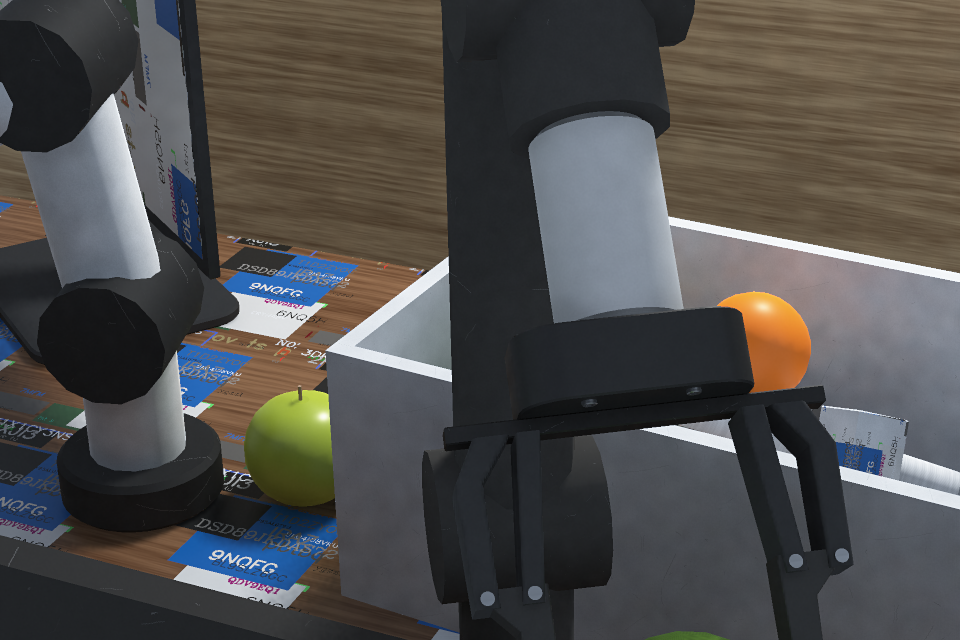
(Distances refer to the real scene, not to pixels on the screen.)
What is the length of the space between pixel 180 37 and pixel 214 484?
293 millimetres

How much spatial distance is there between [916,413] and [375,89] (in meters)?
0.860

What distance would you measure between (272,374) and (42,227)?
0.361 m

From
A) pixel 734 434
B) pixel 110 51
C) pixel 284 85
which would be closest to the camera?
pixel 734 434

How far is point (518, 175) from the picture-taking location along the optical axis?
79.7 centimetres

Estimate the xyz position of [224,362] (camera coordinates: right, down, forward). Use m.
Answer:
(-0.194, 0.032, 1.441)

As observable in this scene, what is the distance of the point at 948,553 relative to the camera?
94.1 centimetres

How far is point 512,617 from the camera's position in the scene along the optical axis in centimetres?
59.5

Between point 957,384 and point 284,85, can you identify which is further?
point 284,85

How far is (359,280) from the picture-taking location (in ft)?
5.130

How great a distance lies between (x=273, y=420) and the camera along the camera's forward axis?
4.022ft

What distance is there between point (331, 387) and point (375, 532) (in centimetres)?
9.6

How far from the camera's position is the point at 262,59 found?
1958 millimetres

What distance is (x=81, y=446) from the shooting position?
1.265m

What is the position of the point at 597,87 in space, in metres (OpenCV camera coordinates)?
(0.039, -0.077, 0.627)

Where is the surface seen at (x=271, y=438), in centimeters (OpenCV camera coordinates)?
(-13.4, 7.6, 122.0)

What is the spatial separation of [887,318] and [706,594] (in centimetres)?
25.5

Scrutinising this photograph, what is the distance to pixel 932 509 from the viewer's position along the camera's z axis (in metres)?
0.935

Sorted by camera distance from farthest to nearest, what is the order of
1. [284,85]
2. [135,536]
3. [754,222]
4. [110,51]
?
[284,85] > [754,222] > [135,536] > [110,51]

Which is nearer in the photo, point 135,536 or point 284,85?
point 135,536

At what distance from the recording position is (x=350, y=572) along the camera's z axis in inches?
45.45

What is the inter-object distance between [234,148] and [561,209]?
4.691 feet
